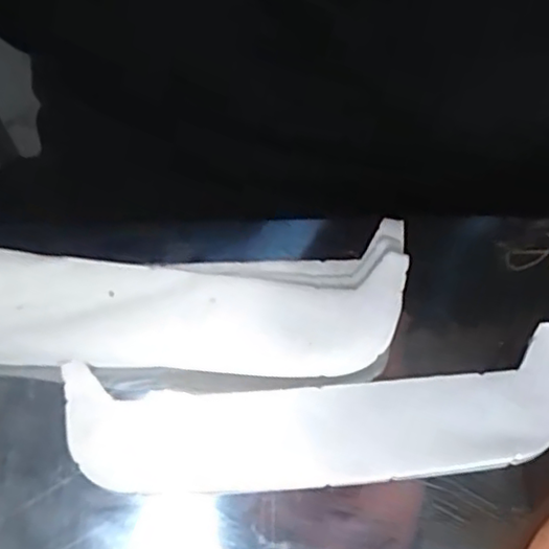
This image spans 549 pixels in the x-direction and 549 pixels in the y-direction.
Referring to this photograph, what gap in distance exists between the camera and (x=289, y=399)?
27.1cm

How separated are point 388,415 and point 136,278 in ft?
0.37

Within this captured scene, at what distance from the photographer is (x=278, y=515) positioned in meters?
0.25

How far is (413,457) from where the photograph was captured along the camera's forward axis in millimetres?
255

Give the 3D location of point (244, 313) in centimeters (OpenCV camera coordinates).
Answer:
(-1.1, 1.6, 27.2)

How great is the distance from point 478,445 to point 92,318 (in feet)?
0.52

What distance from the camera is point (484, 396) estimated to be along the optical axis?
10.48 inches

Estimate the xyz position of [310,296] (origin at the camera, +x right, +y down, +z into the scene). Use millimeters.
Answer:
(14, 10, 277)

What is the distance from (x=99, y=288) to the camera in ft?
0.93

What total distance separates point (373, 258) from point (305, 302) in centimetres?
3.5

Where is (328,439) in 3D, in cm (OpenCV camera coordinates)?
(2.1, 6.5, 26.3)

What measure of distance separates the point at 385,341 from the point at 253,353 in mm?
52

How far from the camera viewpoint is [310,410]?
269mm

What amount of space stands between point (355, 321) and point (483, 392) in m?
0.06

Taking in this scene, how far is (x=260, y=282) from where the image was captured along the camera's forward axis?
11.00 inches

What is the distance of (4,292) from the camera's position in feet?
0.92

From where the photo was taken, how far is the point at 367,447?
0.853 ft

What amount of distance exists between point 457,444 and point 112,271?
0.501 ft
